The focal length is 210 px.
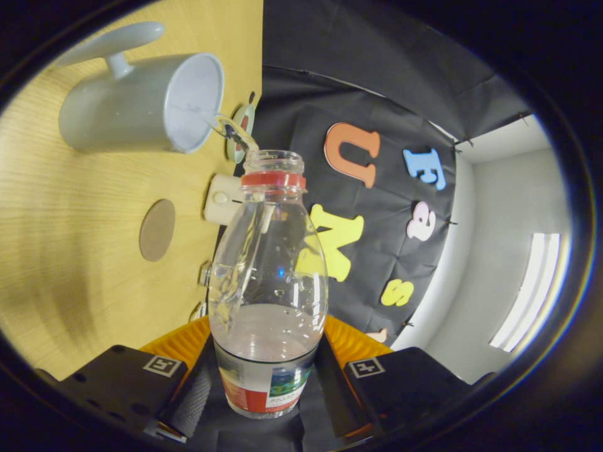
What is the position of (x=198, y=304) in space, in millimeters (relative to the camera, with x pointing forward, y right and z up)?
(557, -324, -293)

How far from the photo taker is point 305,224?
0.096 m

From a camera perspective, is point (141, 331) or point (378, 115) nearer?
point (141, 331)

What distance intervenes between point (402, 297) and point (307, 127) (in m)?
1.261

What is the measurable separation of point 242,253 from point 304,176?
79.9cm

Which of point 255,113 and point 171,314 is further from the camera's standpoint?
point 255,113

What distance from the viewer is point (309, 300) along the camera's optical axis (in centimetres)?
8.7

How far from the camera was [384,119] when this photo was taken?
910mm

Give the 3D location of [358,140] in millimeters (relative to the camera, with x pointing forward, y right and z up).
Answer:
(890, 288, 465)

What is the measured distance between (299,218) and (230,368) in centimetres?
9.6

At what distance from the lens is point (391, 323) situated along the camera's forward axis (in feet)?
3.940

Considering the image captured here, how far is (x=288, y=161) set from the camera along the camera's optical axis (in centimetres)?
9.4

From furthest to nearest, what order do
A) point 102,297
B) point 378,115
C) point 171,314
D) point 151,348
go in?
1. point 378,115
2. point 171,314
3. point 102,297
4. point 151,348

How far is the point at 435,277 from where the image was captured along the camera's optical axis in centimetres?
128.8

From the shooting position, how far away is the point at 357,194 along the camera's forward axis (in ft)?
3.061

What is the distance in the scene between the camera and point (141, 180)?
0.157 meters

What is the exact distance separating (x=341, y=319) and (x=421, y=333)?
1122 millimetres

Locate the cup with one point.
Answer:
(142, 106)

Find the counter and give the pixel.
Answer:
[48, 239]
